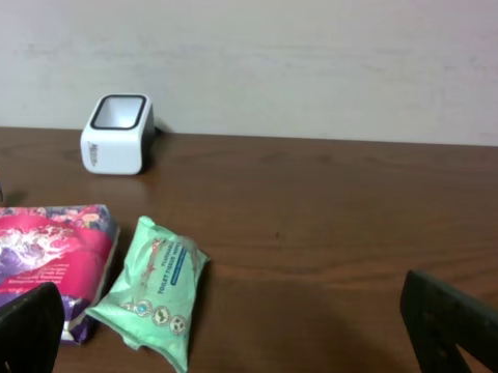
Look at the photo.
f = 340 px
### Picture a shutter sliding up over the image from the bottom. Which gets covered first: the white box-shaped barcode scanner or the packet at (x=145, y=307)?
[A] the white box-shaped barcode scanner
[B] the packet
B

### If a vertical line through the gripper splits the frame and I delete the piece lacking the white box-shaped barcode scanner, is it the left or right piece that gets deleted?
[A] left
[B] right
B

